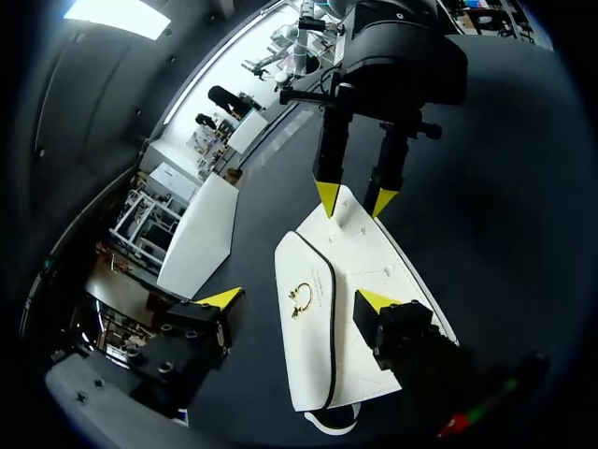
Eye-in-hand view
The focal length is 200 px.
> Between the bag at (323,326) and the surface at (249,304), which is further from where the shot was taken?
surface at (249,304)
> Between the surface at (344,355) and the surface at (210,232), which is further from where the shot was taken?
surface at (210,232)
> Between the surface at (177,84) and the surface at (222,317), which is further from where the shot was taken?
surface at (177,84)
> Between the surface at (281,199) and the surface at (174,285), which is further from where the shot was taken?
surface at (174,285)
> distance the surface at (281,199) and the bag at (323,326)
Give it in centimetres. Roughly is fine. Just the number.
35
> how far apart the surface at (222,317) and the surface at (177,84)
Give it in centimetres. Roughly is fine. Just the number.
503
